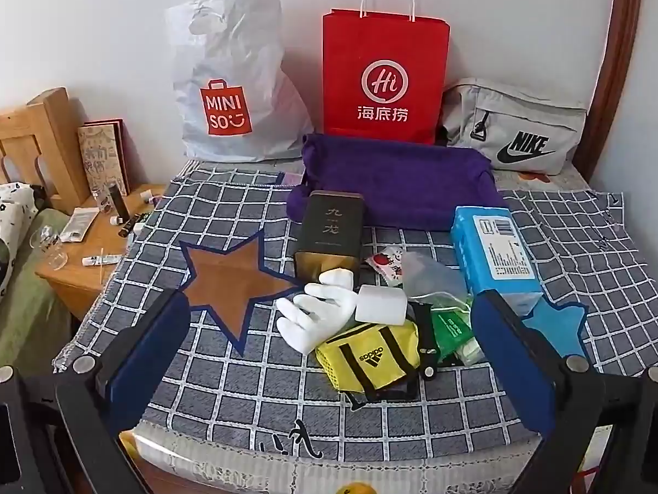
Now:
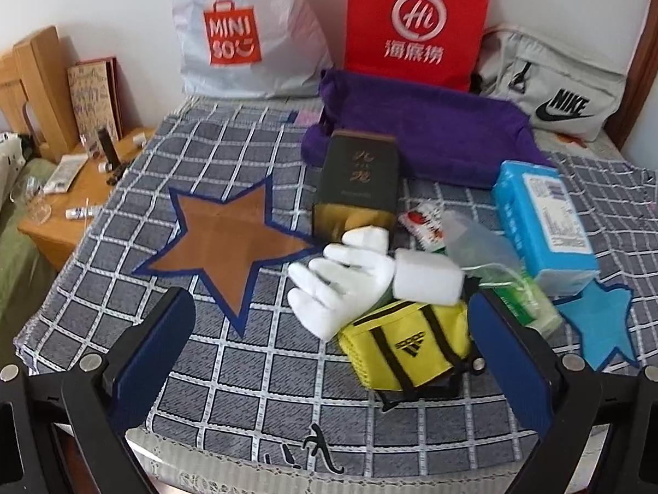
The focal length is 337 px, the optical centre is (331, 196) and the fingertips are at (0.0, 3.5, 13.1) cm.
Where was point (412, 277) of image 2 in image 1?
[370, 305]
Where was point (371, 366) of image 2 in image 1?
[339, 373]
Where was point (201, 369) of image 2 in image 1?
[210, 380]
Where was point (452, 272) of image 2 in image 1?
[402, 301]
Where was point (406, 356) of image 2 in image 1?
[368, 365]
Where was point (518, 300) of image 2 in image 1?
[463, 320]
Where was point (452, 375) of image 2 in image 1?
[408, 382]
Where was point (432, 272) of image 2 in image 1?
[386, 301]
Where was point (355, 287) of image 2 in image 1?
[326, 315]
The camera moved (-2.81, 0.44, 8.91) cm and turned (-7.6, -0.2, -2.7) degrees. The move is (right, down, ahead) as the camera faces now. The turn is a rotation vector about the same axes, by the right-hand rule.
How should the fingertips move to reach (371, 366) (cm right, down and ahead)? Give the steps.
In image 1: (339, 373)
Lens distortion: too large to triangulate
Depth by eye ≈ 22.7 cm
Right of the camera ≈ 2.9 cm
Down from the camera ≈ 12.7 cm
From the fingertips = (right, down, depth) − fingertips = (2.9, 12.7, 22.7) − (0.0, 3.5, 13.1) = (2.9, 9.2, 9.6) cm
Between the fingers? no
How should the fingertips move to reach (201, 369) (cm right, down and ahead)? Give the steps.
In image 1: (210, 380)
Lens distortion: too large to triangulate
Depth by eye ≈ 24.0 cm
Right of the camera ≈ -10.9 cm
Down from the camera ≈ 14.4 cm
From the fingertips = (right, down, depth) − fingertips = (-10.9, 14.4, 24.0) − (0.0, 3.5, 13.1) = (-10.9, 10.9, 10.9) cm
Between the fingers? no
